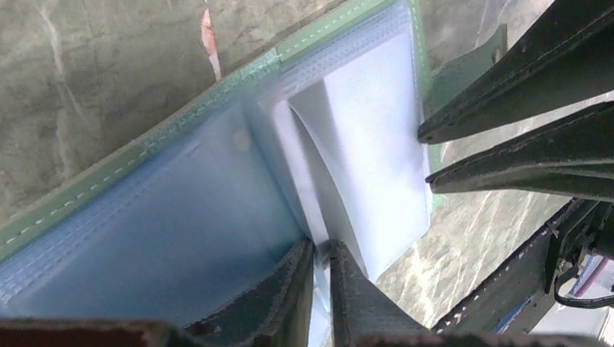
The z-distance from the camera to the spot at pixel x=176, y=191 is 110 millimetres.
The z-distance from the camera to the spot at pixel x=253, y=78 is 119 millimetres.
The z-distance from the camera to the spot at pixel x=253, y=87 is 119 millimetres.
The z-distance from the camera to the spot at pixel x=121, y=49 is 97 millimetres.
The z-distance from the camera to the spot at pixel x=86, y=168 is 100 millimetres.
The z-distance from the camera to the spot at pixel x=535, y=17 is 210 millimetres.
The camera's distance to the spot at pixel x=140, y=14 comes out to 98 millimetres.
A straight line from the spot at pixel x=253, y=78 to the spot at pixel x=86, y=168 would be 47 millimetres long.
